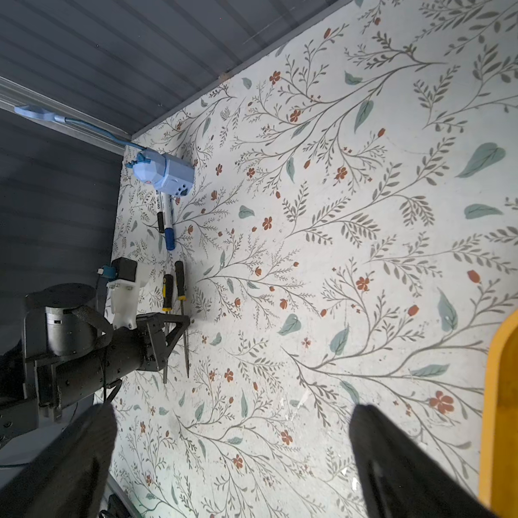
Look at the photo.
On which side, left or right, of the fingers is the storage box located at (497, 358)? Right
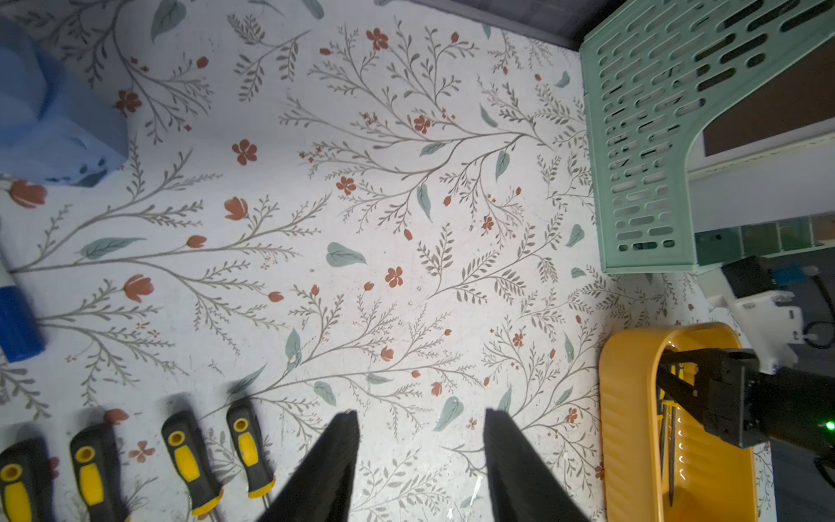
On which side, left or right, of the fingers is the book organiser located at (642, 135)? Right
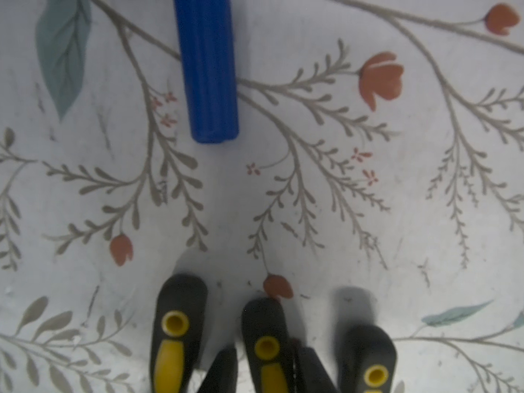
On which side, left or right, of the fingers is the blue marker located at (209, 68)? Left
